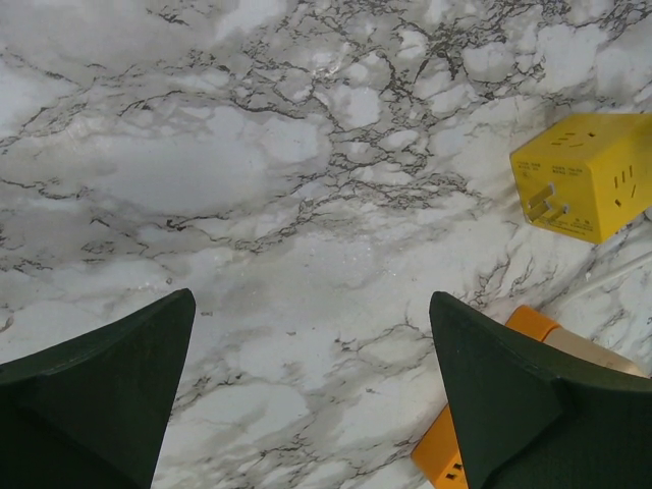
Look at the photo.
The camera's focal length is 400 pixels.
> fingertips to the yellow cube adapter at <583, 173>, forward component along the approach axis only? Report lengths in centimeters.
10.0
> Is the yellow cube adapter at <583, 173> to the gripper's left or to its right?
right
